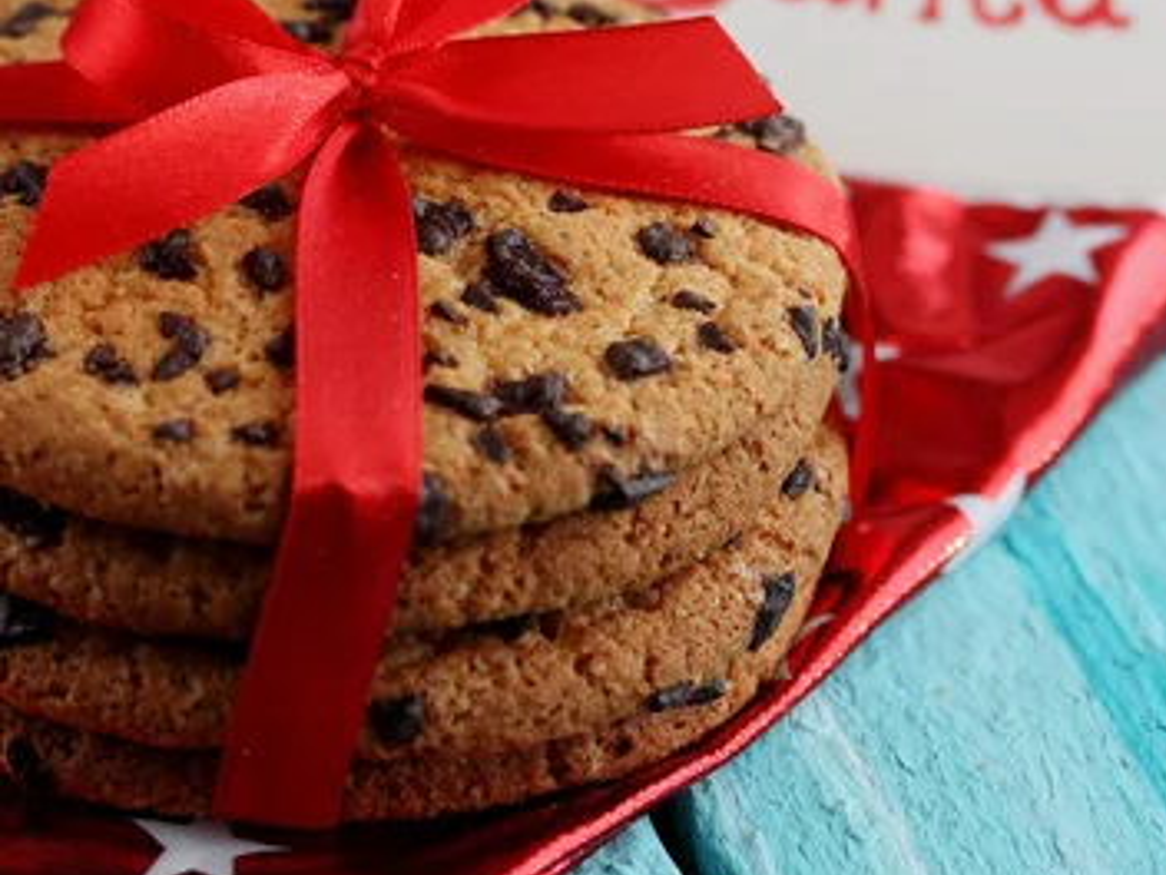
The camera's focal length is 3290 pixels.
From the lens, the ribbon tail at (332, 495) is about 0.269 m away.
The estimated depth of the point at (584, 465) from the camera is 0.276 m.
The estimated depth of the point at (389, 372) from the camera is 0.277 m.
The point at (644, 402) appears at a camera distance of 0.281 m.
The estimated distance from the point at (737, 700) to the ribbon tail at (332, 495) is 0.049 m.
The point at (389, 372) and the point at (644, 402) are 0.022 m apart.
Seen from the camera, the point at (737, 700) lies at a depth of 0.298 m.
